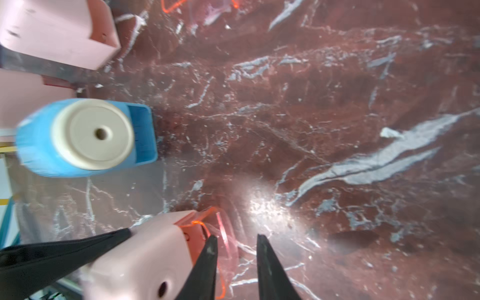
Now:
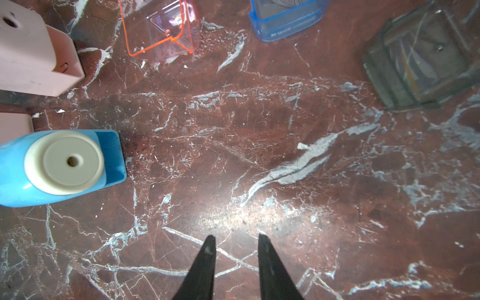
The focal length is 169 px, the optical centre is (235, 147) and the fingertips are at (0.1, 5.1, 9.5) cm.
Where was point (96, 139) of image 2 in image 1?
[127, 113]
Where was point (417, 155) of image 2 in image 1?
out of view
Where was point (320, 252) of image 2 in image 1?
[402, 285]
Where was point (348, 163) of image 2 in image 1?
[472, 162]
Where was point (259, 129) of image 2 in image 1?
[322, 107]
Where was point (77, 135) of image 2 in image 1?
[107, 105]
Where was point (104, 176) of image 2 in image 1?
[133, 154]
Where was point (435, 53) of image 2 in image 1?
out of view
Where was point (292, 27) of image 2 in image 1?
out of view
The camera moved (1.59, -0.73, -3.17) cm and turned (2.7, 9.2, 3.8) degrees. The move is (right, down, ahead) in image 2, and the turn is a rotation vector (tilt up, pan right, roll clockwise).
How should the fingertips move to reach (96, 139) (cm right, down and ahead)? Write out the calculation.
Same point in image 1: (127, 113)
Lens distortion: small
Corrected for the turn = (127, 113) rotated by (-2.7, -9.2, -3.8) degrees = (83, 126)
Parallax in x = 83 - 96 = -13 px
Pixels from centre = 83 - 235 = -152 px
Depth = (focal length * move right - pixels from centre * move ahead) / parallax = (169 * 1.59 - (-152) * (-3.17)) / (-13) = (268.71 - 481.84) / (-13) = -213.13 / (-13) = 16.4 cm
Right of the camera = (x - centre x) * depth / focal length = (96 - 235) * 16.4 / 169 = -13.5 cm
Down from the camera = (y - centre y) * depth / focal length = (139 - 147) * 16.4 / 169 = -0.8 cm
From the fingertips = (right, down, depth) - fingertips = (-13.5, -0.8, 16.4) - (0.1, 5.1, 9.5) = (-13.6, -5.9, 6.9) cm
Is that point where the fingertips would close? no
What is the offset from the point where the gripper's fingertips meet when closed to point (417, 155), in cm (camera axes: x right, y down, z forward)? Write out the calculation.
Same point in image 1: out of view, so can't triangulate
Depth ≈ 12.4 cm
Right of the camera = (x - centre x) * depth / focal length = (417 - 235) * 12.4 / 169 = 13.4 cm
Down from the camera = (y - centre y) * depth / focal length = (155 - 147) * 12.4 / 169 = 0.6 cm
From the fingertips = (right, down, depth) - fingertips = (13.4, 0.6, 12.4) - (0.1, 5.1, 9.5) = (13.3, -4.5, 2.9) cm
Is that point where the fingertips would close? no
